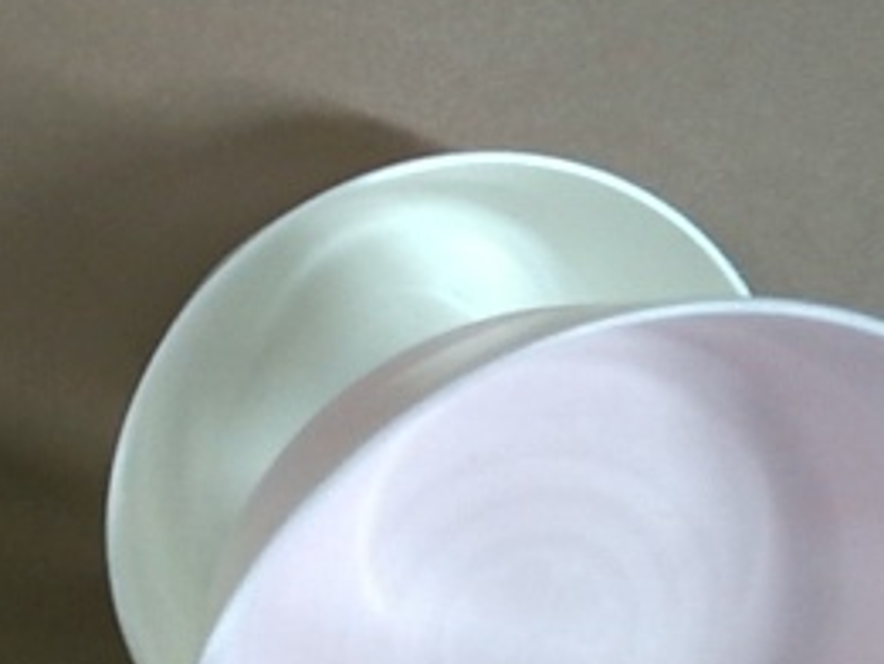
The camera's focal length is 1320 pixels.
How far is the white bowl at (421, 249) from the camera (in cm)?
22.9
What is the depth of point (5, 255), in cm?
23.0
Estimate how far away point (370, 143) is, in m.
0.238
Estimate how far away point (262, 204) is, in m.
0.237
